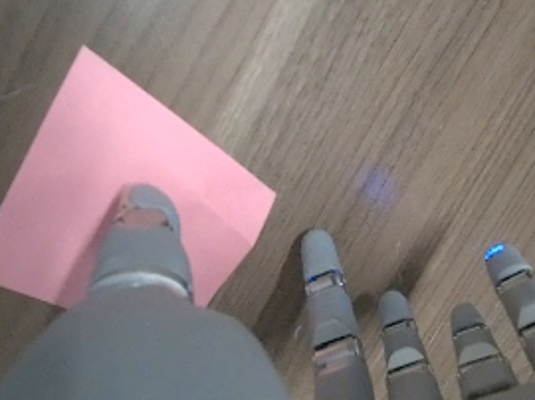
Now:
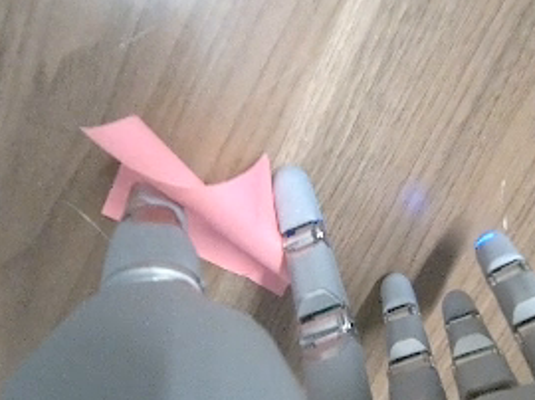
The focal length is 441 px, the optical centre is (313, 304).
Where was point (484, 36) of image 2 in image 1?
[375, 114]
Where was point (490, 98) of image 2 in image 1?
[381, 168]
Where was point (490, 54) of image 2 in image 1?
[381, 130]
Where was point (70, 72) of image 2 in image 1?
out of view
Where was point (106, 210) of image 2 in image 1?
out of view
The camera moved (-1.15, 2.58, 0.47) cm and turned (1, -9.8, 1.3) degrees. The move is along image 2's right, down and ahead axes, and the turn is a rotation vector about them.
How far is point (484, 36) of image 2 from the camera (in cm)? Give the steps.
Match in image 1: (375, 114)
Lens distortion: small, but non-square pixels can throw off triangulation
Depth by eye ≈ 17.1 cm
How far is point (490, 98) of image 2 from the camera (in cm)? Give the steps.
Match in image 1: (381, 168)
Lens distortion: small, but non-square pixels can throw off triangulation
Depth by eye ≈ 18.2 cm
